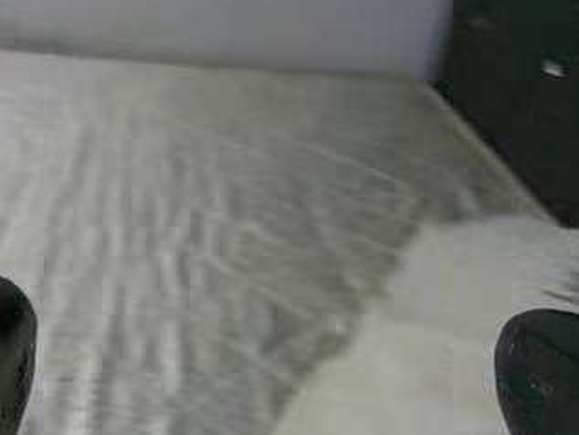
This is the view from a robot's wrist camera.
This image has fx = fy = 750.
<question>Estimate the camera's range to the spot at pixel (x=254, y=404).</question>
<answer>24.8 in</answer>
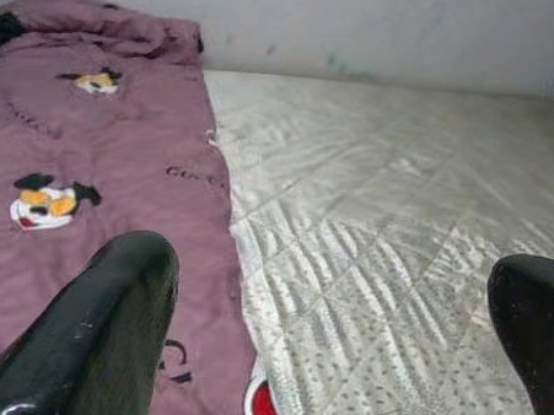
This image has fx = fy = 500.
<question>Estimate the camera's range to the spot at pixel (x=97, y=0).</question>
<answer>49.0 in</answer>
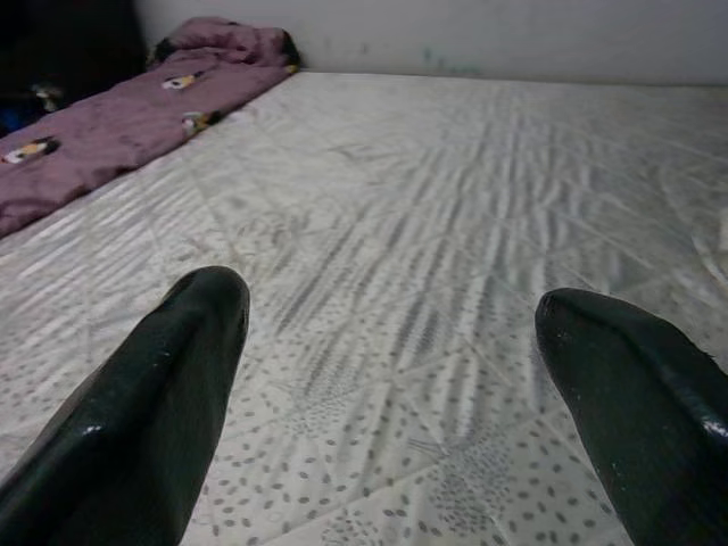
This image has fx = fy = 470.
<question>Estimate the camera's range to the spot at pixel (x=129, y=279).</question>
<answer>24.8 in</answer>
